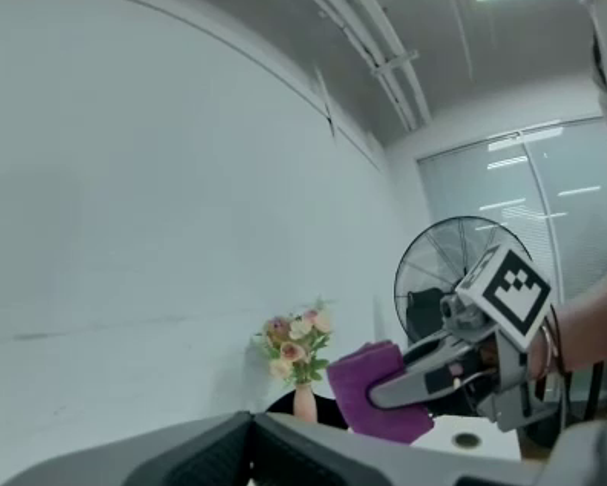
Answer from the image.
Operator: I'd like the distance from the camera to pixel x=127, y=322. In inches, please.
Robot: Close to 12.8 in.
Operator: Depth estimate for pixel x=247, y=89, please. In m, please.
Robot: Estimated at 0.817 m.
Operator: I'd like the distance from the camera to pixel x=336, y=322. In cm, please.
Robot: Somewhere near 90.5 cm.
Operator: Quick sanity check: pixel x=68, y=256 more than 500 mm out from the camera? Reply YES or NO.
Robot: NO.
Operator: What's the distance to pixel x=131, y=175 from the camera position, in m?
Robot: That's 0.405 m.
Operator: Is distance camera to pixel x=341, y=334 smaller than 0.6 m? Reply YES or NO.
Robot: NO.
